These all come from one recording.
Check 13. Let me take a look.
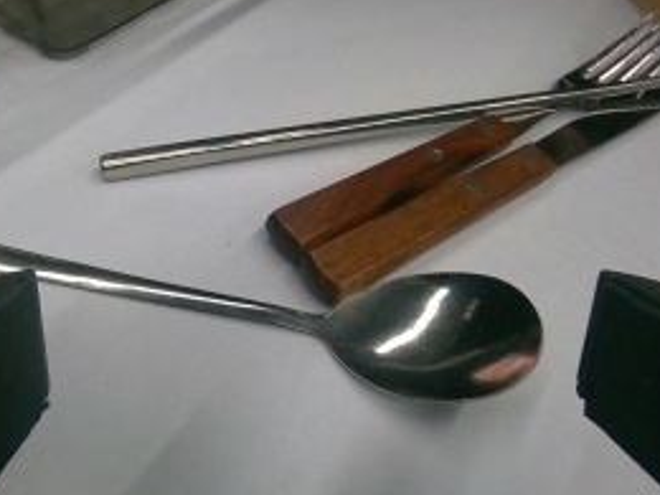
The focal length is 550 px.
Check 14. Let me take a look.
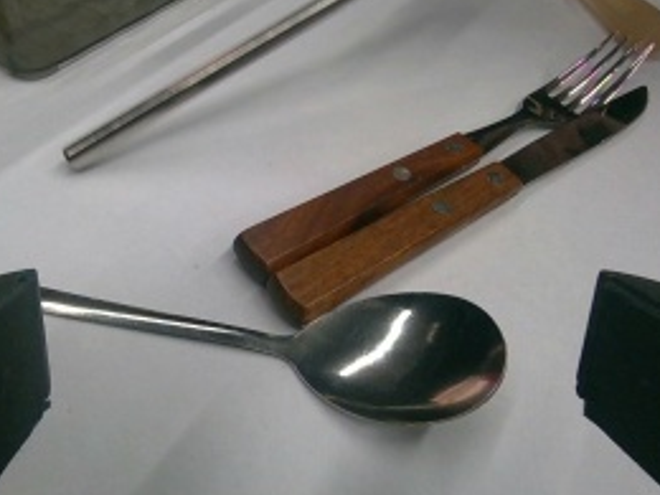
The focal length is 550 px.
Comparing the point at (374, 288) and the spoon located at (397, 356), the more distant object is the point at (374, 288).
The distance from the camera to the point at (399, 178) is 0.18 m.
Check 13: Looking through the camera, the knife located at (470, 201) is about 0.17 m away.
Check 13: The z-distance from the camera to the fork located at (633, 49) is 0.26 m.
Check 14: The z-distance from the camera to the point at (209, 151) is 0.19 m.
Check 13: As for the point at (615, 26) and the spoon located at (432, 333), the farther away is the point at (615, 26).
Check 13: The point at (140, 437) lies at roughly 0.12 m from the camera.
